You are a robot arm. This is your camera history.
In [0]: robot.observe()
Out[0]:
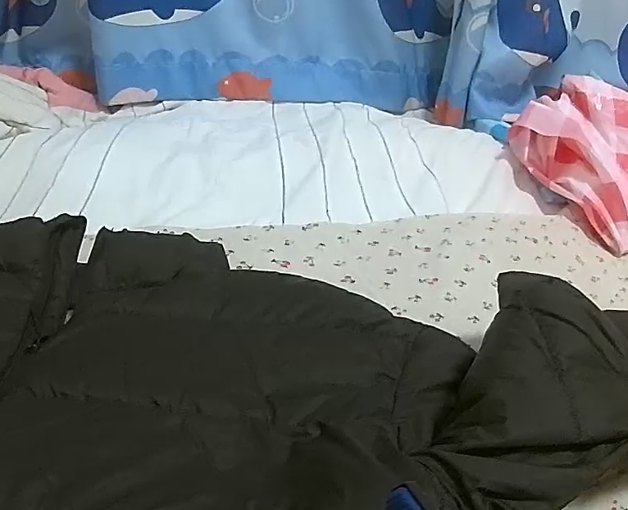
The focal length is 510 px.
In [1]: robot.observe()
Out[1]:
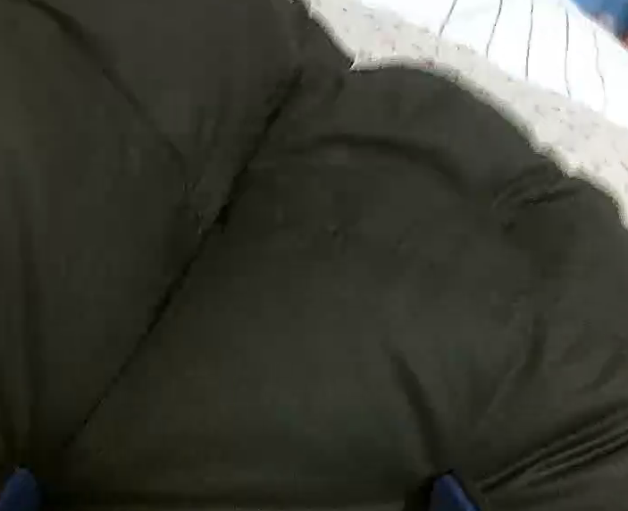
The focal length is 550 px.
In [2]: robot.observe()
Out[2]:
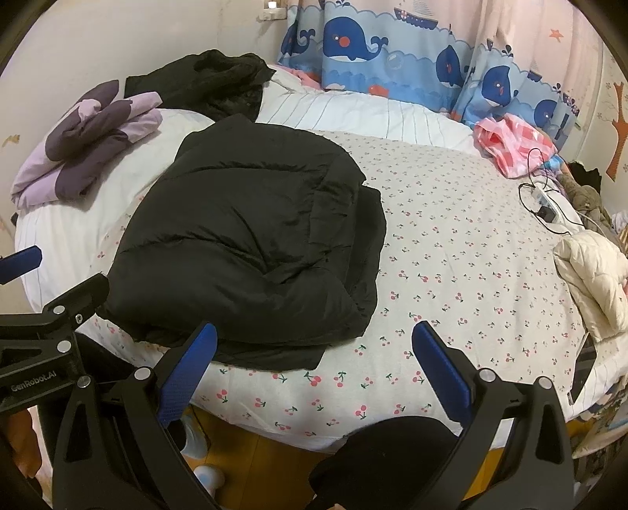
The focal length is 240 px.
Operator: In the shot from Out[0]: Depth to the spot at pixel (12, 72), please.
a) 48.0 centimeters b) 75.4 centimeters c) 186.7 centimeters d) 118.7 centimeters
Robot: b
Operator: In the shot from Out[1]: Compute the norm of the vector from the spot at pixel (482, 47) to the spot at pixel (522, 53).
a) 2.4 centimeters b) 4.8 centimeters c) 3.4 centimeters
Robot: b
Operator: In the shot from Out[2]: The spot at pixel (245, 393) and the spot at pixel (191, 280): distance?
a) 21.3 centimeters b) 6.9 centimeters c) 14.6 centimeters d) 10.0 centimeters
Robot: c
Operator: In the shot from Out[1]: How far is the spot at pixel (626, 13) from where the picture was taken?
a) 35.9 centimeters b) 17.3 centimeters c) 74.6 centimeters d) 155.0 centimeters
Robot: c
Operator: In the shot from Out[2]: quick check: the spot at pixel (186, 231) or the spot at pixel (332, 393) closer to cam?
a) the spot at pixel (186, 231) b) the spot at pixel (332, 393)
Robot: a
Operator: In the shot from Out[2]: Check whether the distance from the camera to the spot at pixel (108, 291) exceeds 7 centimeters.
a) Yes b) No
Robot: a
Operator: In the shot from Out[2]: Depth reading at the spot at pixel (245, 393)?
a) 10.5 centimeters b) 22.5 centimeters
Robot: b
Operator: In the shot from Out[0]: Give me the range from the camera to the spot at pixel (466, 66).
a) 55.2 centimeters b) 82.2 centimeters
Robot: b
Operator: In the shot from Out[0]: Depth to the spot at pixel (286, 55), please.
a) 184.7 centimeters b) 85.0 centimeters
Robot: b
